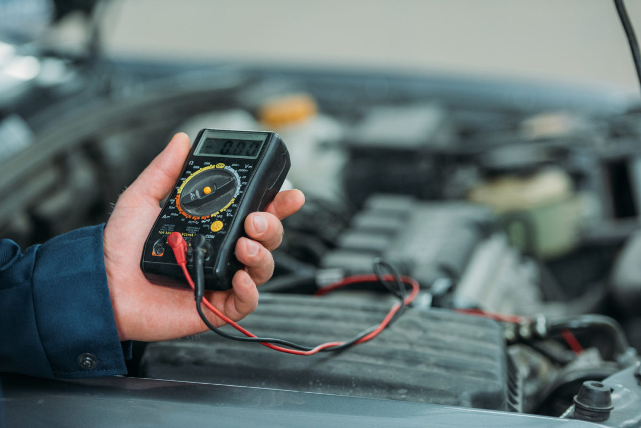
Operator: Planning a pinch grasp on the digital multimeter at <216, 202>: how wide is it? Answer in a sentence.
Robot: The width across the digital multimeter at <216, 202> works out to 57 millimetres.
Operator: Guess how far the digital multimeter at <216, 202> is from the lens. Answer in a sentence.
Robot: The camera sees the digital multimeter at <216, 202> at a depth of 659 millimetres.
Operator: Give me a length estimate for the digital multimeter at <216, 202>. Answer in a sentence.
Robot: At full length, the digital multimeter at <216, 202> measures close to 134 millimetres.
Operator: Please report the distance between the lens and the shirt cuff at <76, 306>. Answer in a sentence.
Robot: In camera coordinates, the shirt cuff at <76, 306> has a depth of 642 millimetres.
